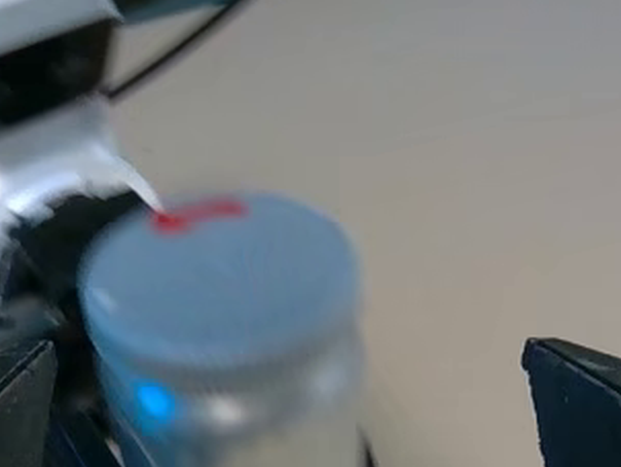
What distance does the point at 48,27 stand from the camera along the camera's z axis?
18.4 centimetres

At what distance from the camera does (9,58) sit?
18.0cm

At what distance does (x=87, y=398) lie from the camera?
0.604 ft

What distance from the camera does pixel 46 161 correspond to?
0.217 meters

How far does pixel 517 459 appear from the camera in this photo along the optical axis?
0.359 m

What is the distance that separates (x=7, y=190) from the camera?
21.3 centimetres

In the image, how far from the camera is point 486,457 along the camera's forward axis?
0.361 metres
